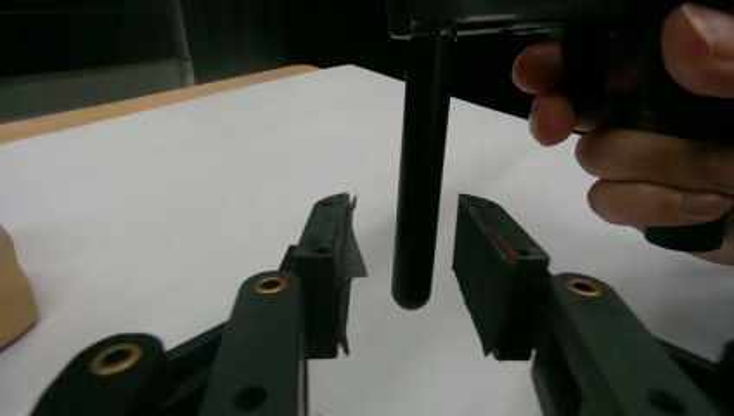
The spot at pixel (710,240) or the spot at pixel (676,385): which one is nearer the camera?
The spot at pixel (676,385).
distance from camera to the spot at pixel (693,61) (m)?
0.098 metres.
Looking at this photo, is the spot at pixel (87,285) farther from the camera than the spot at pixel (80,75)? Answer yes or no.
No.
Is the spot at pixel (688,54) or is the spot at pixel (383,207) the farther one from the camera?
The spot at pixel (383,207).
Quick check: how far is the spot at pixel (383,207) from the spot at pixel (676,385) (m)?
0.235 metres.
